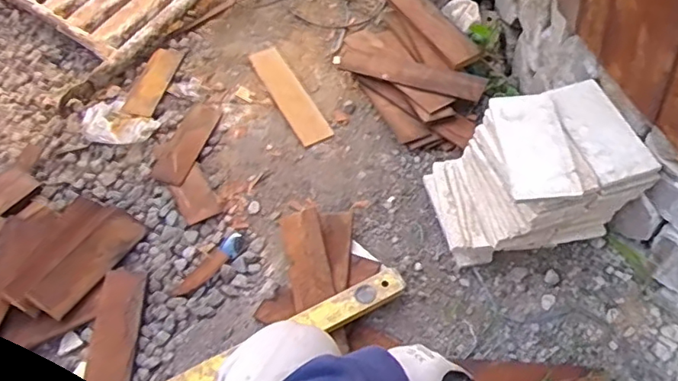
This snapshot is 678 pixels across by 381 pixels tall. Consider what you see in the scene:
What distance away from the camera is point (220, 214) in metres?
1.23

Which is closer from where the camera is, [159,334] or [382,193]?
[159,334]

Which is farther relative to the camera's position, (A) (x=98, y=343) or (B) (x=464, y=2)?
(B) (x=464, y=2)

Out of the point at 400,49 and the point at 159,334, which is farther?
the point at 400,49

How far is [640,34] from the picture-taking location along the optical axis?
796 mm

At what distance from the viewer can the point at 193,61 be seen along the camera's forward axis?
153.1cm

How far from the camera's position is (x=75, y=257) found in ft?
3.74

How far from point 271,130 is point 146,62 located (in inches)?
18.68

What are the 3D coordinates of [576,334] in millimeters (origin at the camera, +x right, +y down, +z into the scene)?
(414, 252, 983)

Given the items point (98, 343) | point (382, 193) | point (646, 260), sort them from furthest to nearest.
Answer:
1. point (382, 193)
2. point (98, 343)
3. point (646, 260)

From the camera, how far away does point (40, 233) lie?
116.9 cm

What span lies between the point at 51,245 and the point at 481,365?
872mm

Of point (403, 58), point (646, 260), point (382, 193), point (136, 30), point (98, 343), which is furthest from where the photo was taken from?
point (136, 30)

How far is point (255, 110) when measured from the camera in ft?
4.60

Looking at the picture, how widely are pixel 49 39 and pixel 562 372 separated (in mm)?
1611

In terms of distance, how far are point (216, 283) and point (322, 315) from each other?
26.6 cm

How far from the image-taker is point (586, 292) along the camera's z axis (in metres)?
1.01

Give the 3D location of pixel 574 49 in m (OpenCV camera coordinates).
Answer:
(0.437, -0.263, 1.044)

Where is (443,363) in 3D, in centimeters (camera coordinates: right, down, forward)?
(11.1, 18.5, 59.8)

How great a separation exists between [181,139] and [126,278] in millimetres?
375

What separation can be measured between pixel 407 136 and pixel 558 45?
0.36 metres

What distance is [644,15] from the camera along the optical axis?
775 mm

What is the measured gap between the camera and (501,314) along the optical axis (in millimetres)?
1017
